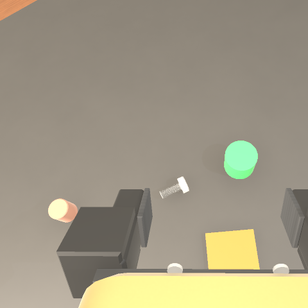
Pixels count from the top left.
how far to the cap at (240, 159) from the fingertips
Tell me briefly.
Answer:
Around 183 millimeters, I'd say.
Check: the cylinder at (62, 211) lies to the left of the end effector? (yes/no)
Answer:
Yes
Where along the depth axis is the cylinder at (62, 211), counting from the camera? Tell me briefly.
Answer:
Maybe 314 millimeters.
